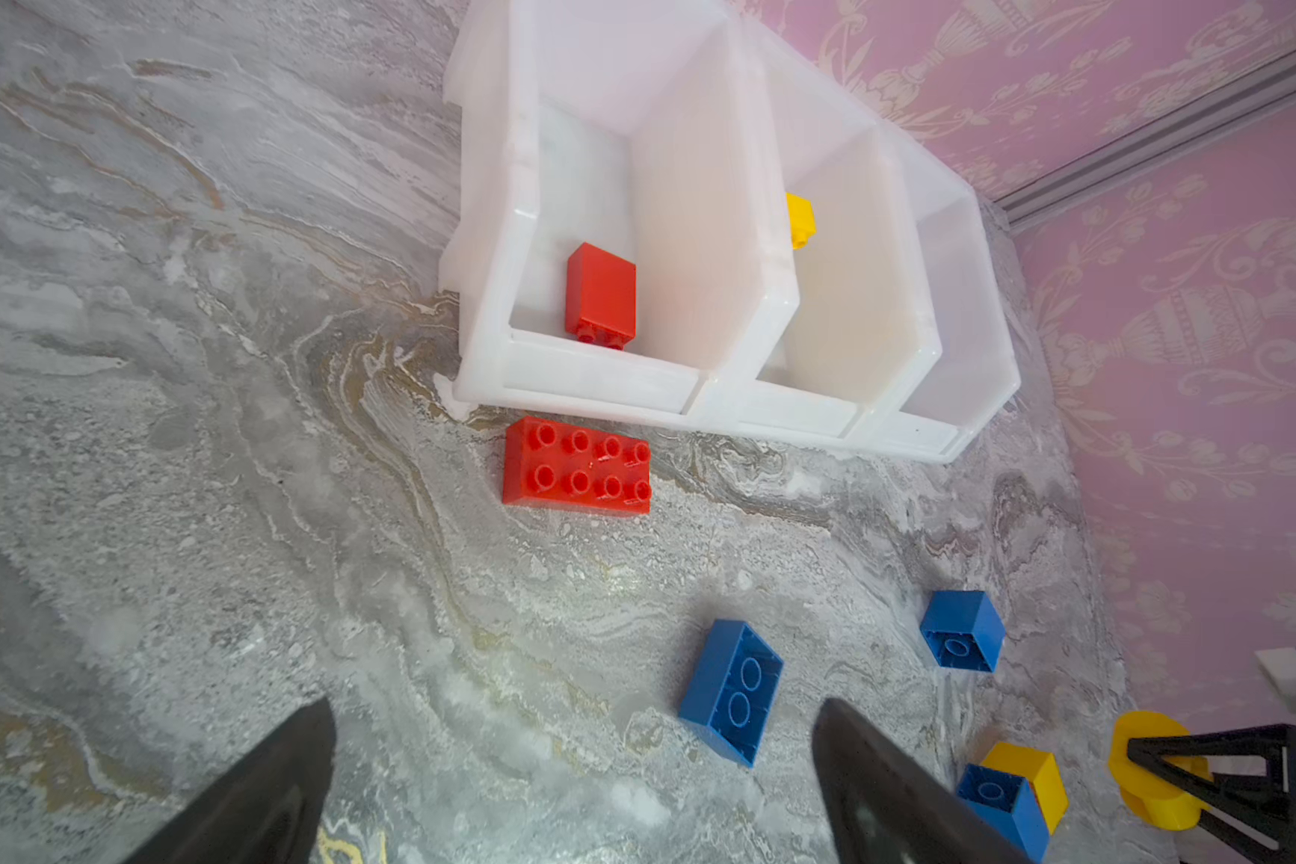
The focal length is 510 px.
Stretching a string straight from the camera to each, which of the yellow brick at x=1020, y=761 or the blue brick at x=726, y=705 needs more string?
The yellow brick.
Which direction, right or left as seen in the image, should the yellow brick at x=1020, y=761 be nudged to get it closer to the blue brick at x=726, y=705?
Left.
Suppose a tracker confused the two and placed the yellow brick at x=1020, y=761 at the blue brick at x=726, y=705's location. In the image, is its error toward the right or left?
Left.
Suppose a person claims the blue brick at x=726, y=705 is closer to the lens than the yellow brick at x=1020, y=761. Is that person wrong or right?
Right.
